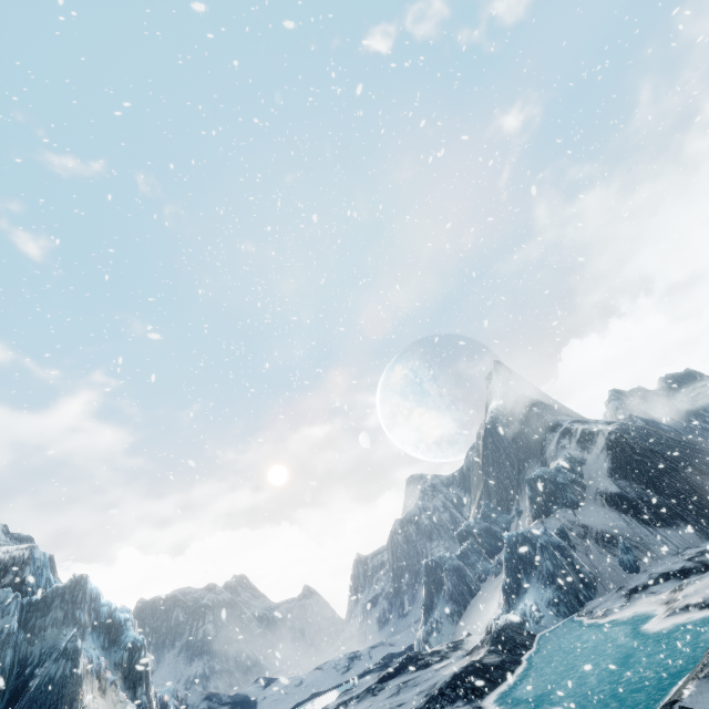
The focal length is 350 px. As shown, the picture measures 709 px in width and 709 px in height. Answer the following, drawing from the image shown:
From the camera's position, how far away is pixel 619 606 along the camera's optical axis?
64.4 feet

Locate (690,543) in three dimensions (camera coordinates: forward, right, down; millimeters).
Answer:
(24844, 23563, 13237)

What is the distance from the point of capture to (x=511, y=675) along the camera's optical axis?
1656 centimetres

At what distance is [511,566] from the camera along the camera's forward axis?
96.6 feet

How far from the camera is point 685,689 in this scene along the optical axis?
8344mm

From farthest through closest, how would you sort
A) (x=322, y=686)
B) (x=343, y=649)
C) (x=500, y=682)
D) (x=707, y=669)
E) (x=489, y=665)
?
(x=343, y=649)
(x=322, y=686)
(x=489, y=665)
(x=500, y=682)
(x=707, y=669)

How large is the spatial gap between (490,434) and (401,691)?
137 ft

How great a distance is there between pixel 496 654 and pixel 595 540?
49.9 feet

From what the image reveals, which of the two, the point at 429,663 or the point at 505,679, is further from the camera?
the point at 429,663

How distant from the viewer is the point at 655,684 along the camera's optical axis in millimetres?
10625

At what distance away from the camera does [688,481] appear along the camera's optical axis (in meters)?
28.7

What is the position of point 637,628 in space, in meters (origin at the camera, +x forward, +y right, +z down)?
(15.66, 12.51, 12.12)

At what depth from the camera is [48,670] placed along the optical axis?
68.6 feet

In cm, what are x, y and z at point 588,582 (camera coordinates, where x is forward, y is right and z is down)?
(2564, 1695, 1647)

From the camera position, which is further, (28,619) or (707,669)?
(28,619)

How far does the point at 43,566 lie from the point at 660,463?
172 ft

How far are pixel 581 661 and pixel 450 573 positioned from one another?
25.8m

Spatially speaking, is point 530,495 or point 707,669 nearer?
point 707,669

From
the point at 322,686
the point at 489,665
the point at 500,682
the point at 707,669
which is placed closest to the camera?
the point at 707,669

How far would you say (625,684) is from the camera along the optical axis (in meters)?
11.5

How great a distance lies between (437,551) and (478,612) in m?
47.0

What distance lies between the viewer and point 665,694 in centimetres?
969

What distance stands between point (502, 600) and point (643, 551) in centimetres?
1090
